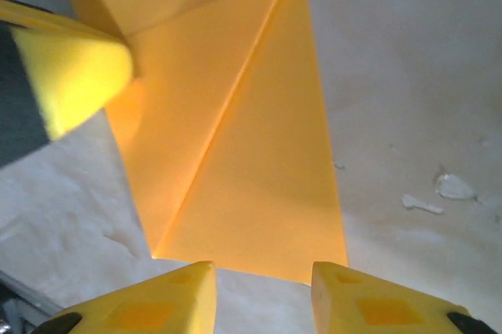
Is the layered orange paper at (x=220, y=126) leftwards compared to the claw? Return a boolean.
true
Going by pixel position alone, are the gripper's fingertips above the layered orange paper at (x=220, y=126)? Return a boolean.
false
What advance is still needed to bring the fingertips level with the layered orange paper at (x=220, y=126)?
approximately 0.043 meters
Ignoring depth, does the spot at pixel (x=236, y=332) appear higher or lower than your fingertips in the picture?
lower
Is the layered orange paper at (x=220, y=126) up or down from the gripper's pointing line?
up
